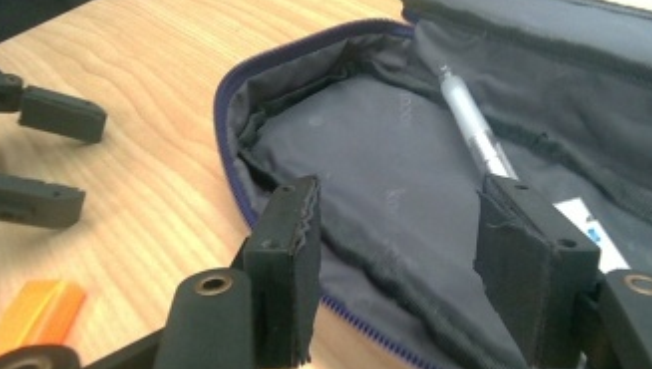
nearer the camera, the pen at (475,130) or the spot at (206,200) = pen at (475,130)
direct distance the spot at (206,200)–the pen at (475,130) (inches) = 5.2
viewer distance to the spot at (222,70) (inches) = 11.6
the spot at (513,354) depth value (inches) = 5.1
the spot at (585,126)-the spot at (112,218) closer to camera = spot at (585,126)
